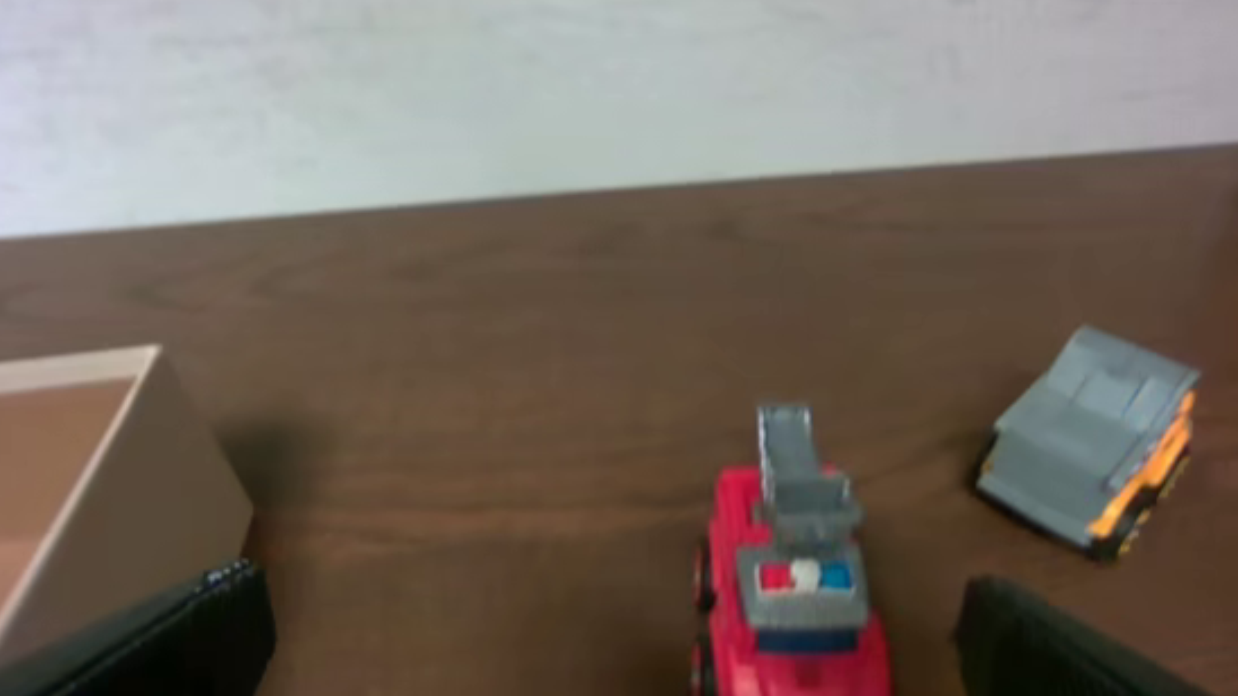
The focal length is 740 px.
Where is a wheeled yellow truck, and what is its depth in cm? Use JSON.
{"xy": [1083, 459], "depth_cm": 26.7}
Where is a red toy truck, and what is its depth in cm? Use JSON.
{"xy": [787, 658], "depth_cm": 23.1}
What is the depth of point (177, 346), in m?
0.465
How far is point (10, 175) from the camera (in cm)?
57.0
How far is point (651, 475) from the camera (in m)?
0.356
